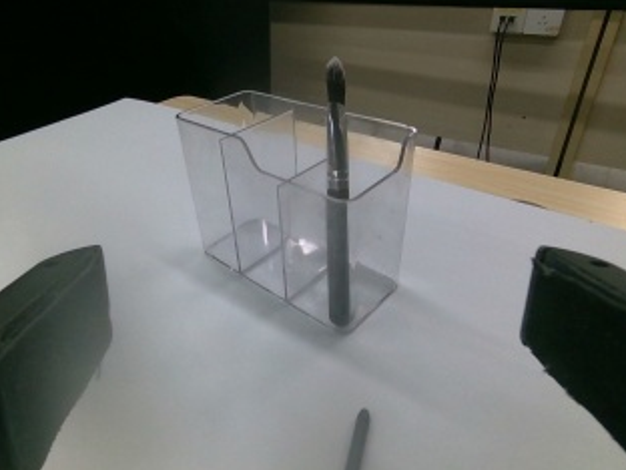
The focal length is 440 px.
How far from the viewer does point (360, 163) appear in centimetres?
24.7

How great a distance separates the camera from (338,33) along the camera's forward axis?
150.7 centimetres

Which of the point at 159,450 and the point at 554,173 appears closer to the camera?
the point at 159,450

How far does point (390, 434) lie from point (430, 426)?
0.02 meters

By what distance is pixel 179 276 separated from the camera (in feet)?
0.93

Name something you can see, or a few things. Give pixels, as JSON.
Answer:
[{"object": "clear plastic organiser", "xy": [293, 207]}]

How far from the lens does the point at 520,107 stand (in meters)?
1.31

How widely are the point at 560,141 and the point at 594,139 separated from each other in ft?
0.26

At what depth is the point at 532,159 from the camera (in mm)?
1377

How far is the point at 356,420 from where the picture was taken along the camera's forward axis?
0.20 metres

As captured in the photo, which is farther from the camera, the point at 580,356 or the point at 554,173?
the point at 554,173

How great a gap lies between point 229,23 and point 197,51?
148mm

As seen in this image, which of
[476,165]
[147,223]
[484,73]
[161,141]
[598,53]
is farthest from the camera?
[484,73]

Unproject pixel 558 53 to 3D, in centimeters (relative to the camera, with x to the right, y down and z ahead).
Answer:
(64.3, -47.9, 119.7)

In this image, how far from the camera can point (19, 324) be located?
6.0cm

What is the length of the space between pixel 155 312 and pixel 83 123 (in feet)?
1.30

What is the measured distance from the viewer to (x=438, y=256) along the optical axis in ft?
0.97

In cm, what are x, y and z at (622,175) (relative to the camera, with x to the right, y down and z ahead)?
(83.7, -16.1, 125.0)
